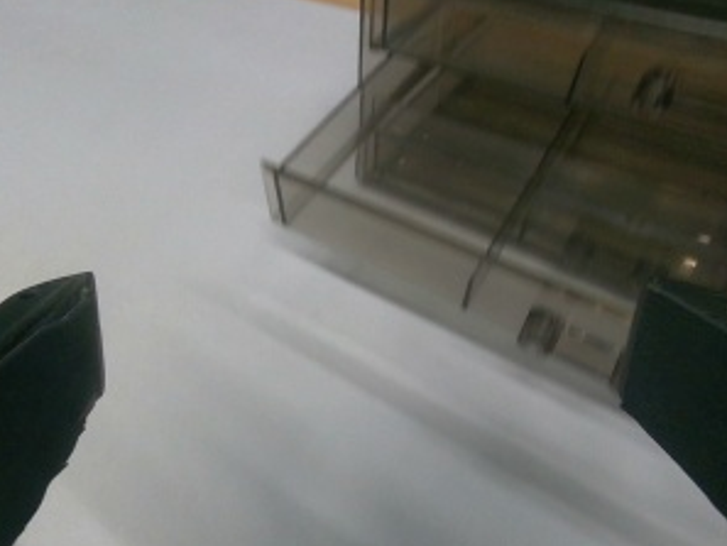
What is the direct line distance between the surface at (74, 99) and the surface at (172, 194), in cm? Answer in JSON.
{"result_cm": 12.4}
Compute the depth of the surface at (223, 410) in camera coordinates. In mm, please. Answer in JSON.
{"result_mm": 187}
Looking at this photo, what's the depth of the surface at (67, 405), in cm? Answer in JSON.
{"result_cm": 7.2}
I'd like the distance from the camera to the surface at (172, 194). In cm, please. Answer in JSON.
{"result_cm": 26.1}
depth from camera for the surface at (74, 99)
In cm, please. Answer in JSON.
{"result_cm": 31.7}
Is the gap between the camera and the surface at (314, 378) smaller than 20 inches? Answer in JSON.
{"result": true}
